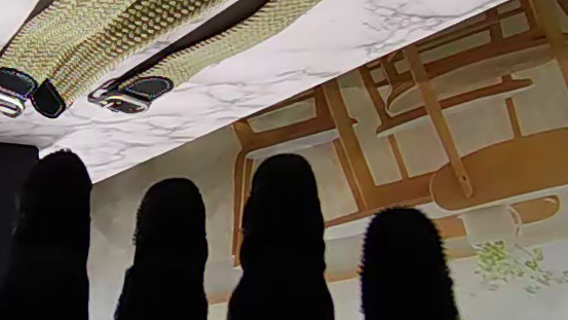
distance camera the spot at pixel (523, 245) 616 millimetres
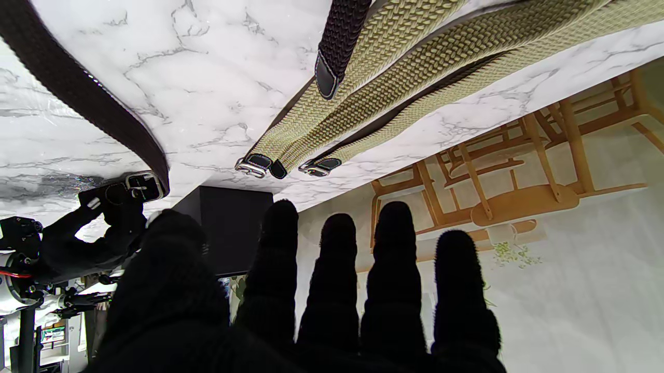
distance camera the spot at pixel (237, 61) 222 millimetres
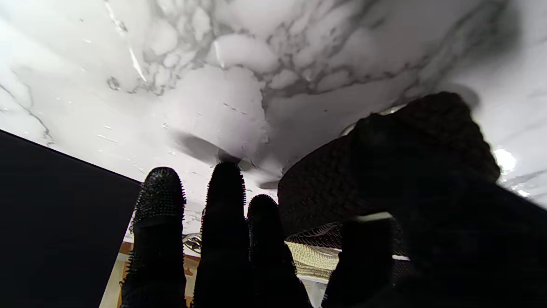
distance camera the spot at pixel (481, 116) 100 millimetres
